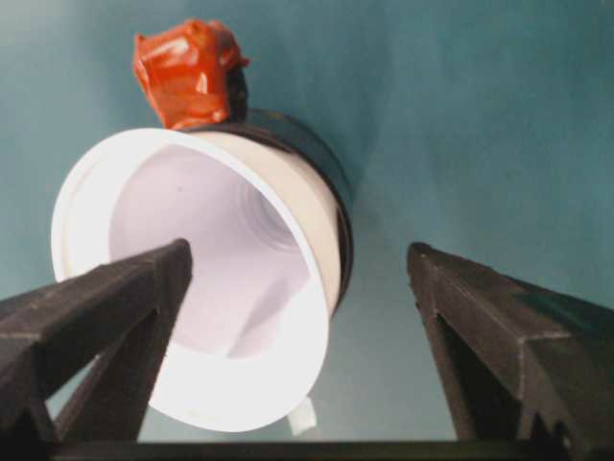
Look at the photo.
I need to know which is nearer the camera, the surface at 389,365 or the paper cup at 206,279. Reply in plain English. The paper cup at 206,279, I think.
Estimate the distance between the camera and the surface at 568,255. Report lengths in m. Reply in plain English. Estimated at 0.233 meters.
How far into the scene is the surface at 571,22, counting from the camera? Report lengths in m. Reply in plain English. Approximately 0.208 meters.
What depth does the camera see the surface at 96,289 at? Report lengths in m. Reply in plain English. Maybe 0.083 meters.
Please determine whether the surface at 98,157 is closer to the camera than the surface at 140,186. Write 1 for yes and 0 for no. 1
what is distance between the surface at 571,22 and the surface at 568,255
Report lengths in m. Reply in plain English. The distance is about 0.086 meters.
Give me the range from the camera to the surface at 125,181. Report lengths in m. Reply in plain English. About 0.161 meters.
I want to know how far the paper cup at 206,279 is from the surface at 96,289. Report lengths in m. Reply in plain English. Somewhere around 0.112 meters.
